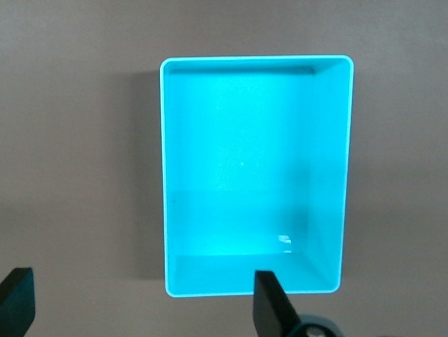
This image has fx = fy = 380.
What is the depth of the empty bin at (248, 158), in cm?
52.2
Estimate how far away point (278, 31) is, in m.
0.535
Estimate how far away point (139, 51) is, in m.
0.538
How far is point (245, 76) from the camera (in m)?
0.544
